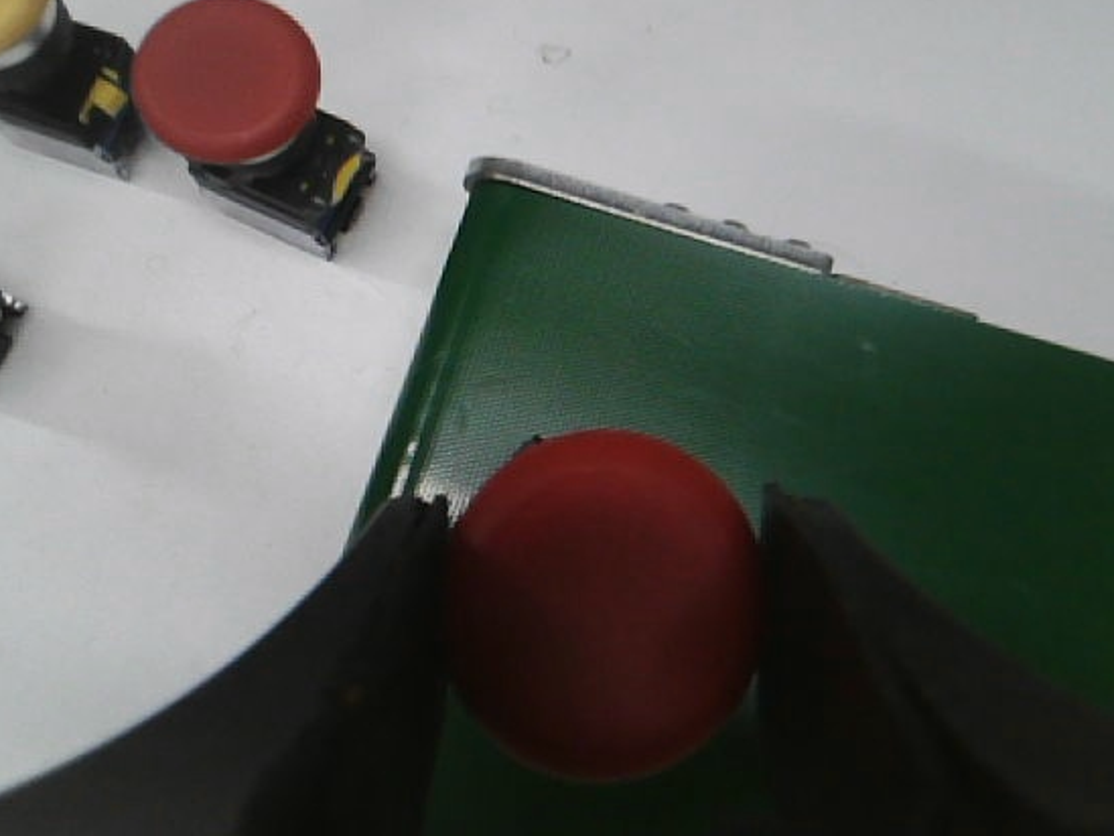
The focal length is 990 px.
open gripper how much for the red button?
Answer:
1.5 inches.
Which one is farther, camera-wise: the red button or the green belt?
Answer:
The green belt.
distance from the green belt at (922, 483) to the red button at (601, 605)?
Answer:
4.3 inches.
